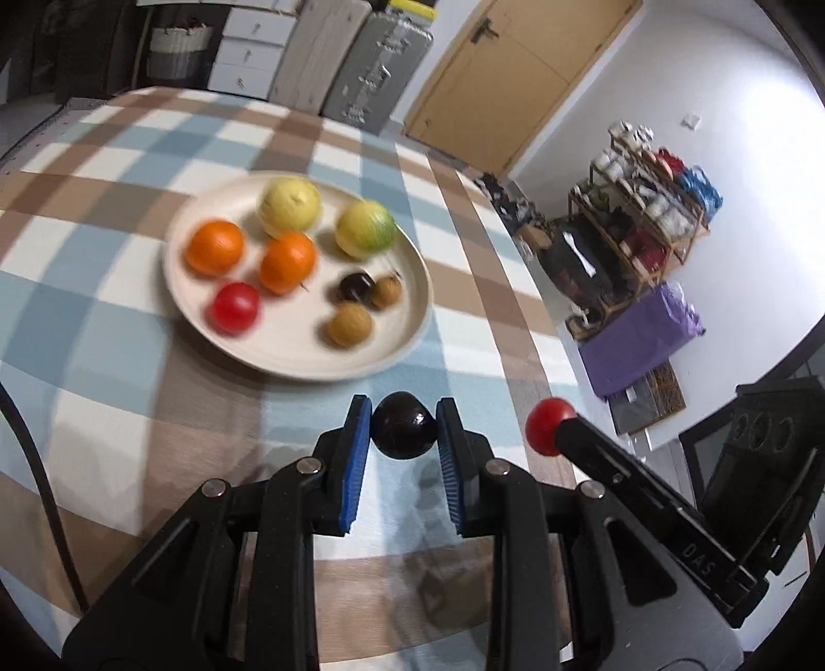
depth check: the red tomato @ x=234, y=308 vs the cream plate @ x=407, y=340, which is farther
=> the cream plate
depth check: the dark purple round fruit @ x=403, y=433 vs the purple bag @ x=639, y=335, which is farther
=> the purple bag
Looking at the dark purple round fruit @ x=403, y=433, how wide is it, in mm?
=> 25 mm
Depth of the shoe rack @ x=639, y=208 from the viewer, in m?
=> 1.058 m
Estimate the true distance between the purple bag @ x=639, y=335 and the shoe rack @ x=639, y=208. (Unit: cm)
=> 56.9 cm
